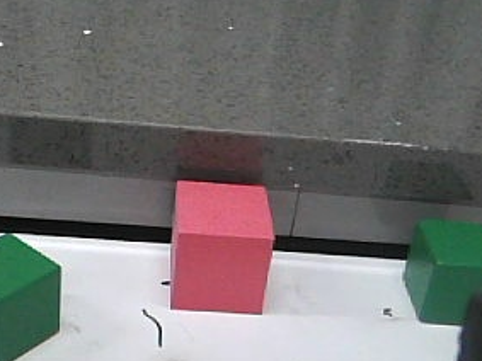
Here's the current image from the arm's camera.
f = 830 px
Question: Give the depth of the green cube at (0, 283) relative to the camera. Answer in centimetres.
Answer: Around 46.0 cm

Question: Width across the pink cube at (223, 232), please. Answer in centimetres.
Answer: Around 6.0 cm

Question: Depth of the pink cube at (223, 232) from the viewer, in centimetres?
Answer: Around 50.1 cm

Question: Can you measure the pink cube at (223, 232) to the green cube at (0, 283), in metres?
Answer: Around 0.133 m

